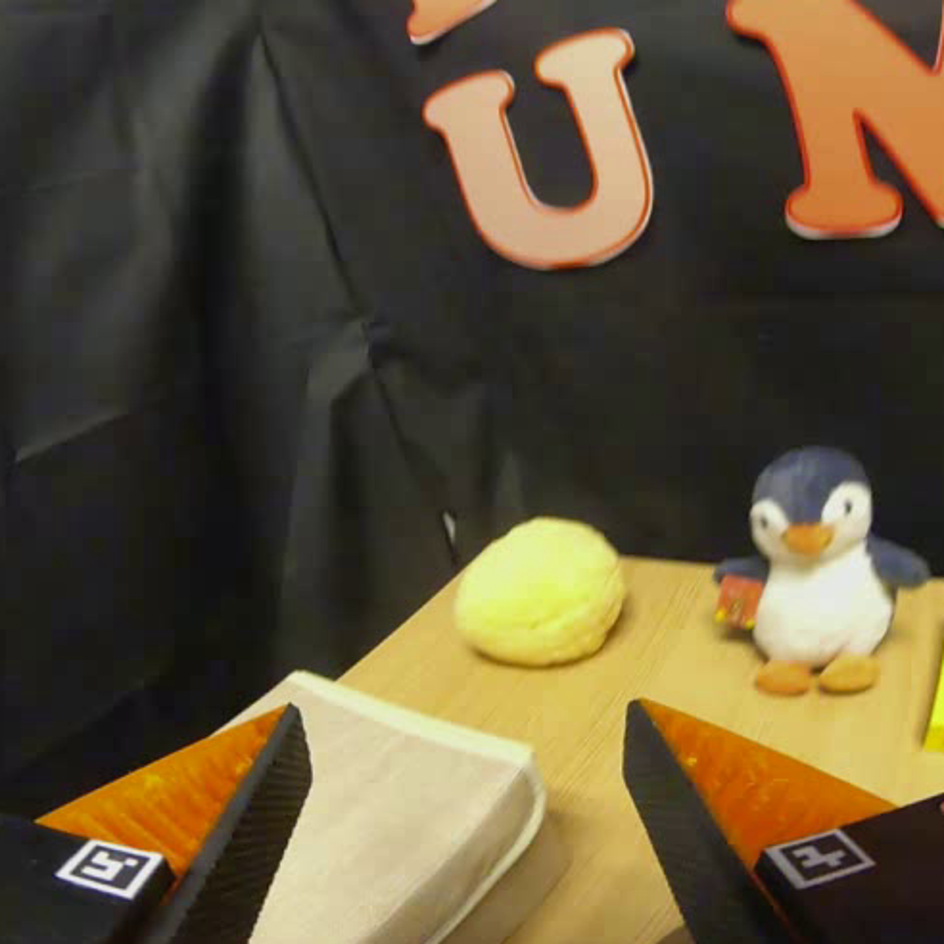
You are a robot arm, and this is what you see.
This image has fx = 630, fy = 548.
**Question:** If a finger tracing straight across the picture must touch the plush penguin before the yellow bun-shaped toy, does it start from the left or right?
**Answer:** right

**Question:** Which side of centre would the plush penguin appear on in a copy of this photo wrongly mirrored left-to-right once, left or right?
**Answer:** left

